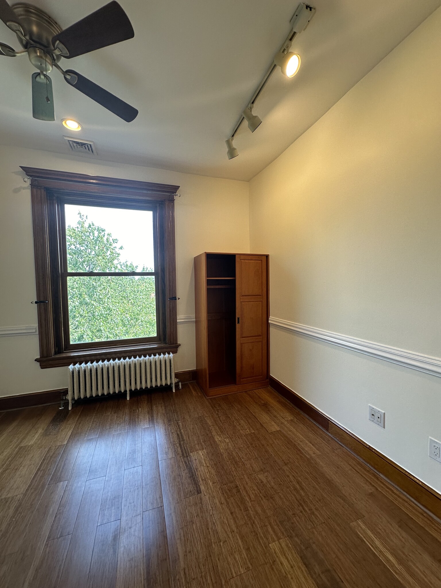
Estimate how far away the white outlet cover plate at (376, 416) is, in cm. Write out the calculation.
Endpoints: (369, 405), (384, 428)
Real size ≈ 19.6 cm
Size in pixels = √((384 - 369)² + (428 - 405)²) = 27 px
Focal length ≈ 220 px
Depth = focal length · real size / size in pixels = 220 · 19.6 / 27 = 159.7 cm
